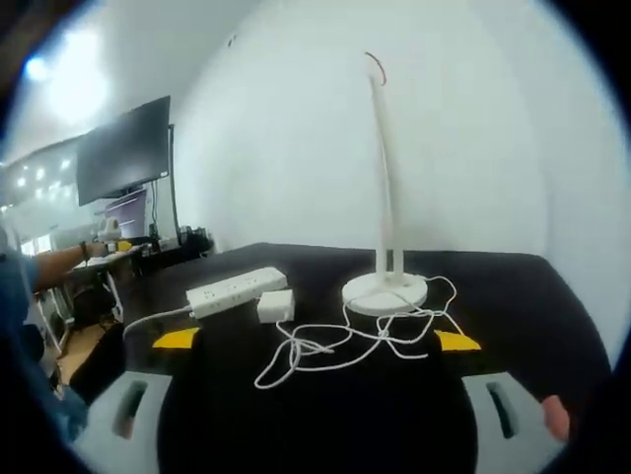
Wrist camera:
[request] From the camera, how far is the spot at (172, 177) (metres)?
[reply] roughly 2.264 m
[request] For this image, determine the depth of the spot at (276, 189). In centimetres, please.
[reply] roughly 92.3 cm
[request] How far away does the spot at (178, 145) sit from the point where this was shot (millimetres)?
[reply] roughly 1976 mm
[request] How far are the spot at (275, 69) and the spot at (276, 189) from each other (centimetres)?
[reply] roughly 63.6 cm
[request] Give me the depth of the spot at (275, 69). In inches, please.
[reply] roughly 30.5 in
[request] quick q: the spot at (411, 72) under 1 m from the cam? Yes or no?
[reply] yes
